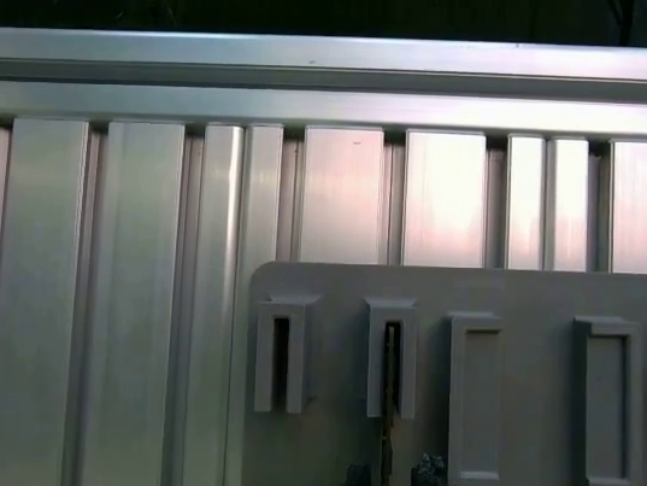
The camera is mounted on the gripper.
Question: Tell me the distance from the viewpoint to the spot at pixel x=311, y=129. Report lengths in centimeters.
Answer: Around 18.9 centimeters.

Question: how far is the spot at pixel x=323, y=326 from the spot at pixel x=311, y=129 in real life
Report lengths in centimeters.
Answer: Around 7.6 centimeters.

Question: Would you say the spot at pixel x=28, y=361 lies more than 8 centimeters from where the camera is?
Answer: Yes.

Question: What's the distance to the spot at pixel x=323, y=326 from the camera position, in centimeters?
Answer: Around 17.4 centimeters.

